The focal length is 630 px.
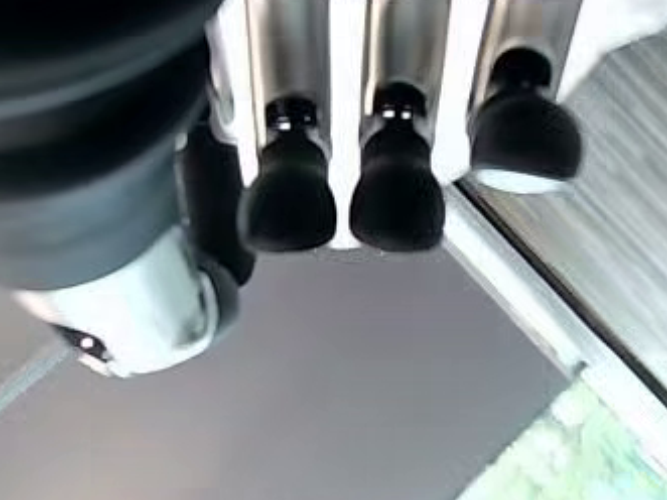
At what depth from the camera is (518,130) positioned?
107 millimetres

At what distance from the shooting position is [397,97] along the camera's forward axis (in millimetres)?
121

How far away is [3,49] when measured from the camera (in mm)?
62

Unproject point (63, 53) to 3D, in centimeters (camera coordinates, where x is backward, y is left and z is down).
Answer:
(-6.5, 2.8, -2.1)

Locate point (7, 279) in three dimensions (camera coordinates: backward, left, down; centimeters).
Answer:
(-12.0, 6.2, 0.6)

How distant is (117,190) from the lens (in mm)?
97

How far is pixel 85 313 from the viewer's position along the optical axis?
153 millimetres

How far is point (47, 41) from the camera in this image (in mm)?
64

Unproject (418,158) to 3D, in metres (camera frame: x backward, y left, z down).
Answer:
(-0.120, -0.016, -0.017)

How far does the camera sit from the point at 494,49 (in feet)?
0.355

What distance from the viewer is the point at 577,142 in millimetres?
109

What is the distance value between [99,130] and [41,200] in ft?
0.043

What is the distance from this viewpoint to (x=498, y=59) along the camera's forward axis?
108 mm
